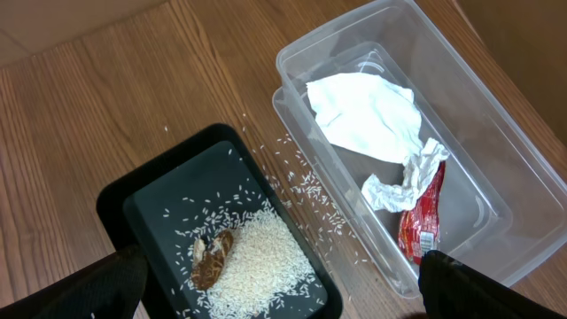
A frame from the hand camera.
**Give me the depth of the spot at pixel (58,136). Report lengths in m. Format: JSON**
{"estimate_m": 0.395}

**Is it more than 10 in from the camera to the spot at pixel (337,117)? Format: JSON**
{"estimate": true}

